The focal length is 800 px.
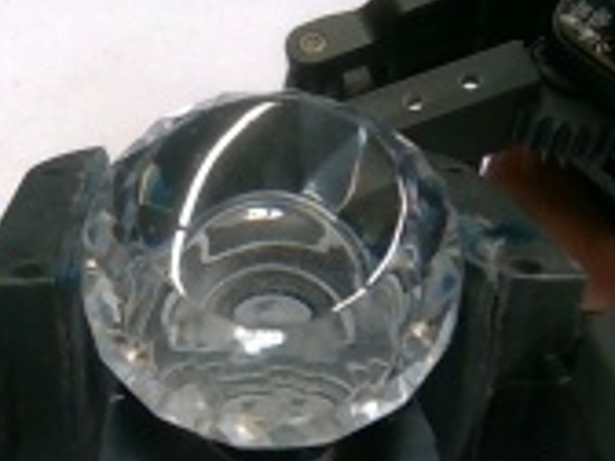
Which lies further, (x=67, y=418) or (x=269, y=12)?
(x=269, y=12)

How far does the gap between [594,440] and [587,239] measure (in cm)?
9.4

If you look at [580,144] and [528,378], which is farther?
[580,144]

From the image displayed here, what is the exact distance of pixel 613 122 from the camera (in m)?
0.14

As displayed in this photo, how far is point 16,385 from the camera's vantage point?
78 millimetres

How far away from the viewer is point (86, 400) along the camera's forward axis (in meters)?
0.08

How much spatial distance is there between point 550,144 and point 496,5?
2.8 centimetres

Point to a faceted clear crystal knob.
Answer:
[269, 268]

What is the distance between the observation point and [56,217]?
0.09 meters

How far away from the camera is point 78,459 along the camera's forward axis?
83 mm

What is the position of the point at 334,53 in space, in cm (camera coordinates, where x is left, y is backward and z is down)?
(-0.4, -15.1, -3.3)

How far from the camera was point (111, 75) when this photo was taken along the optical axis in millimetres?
345

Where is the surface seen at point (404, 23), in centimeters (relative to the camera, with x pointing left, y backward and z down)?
(-1.7, -15.1, -3.8)

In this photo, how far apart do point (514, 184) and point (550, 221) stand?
1.1cm

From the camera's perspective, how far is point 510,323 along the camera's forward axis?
7.9 centimetres

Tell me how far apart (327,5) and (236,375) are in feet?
1.22

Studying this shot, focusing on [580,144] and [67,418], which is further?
[580,144]

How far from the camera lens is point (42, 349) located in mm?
78
